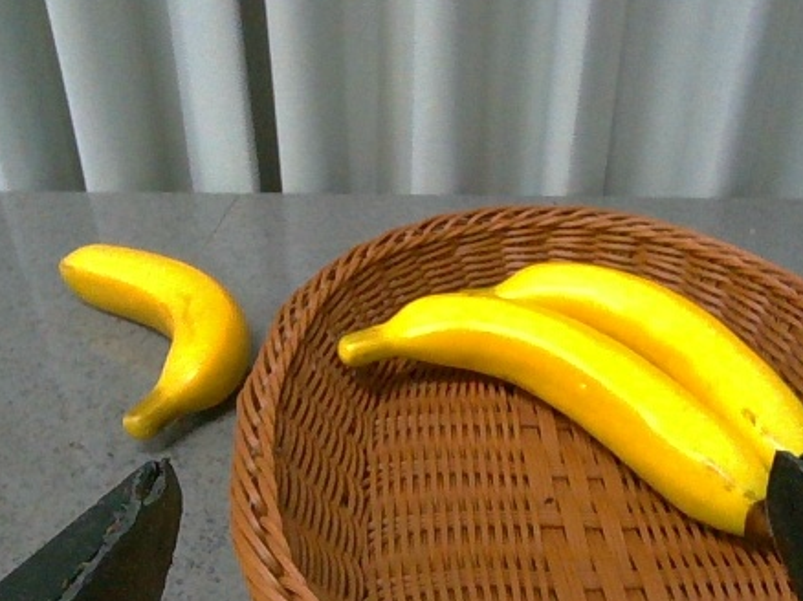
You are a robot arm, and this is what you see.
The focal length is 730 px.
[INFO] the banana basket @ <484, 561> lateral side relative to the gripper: right
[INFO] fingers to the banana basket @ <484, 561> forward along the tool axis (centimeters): 11.7
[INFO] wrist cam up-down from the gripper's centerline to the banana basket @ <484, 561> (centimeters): down 15.2
